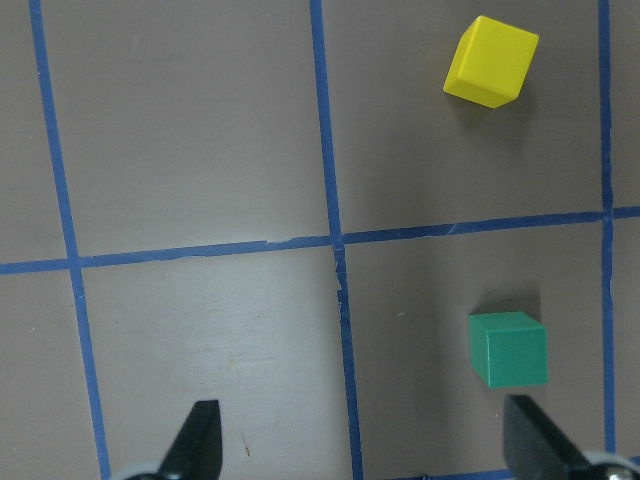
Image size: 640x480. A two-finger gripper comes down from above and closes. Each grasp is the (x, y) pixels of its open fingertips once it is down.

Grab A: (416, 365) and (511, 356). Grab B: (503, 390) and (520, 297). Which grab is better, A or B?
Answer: B

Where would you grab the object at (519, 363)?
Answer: [[455, 357], [550, 345]]

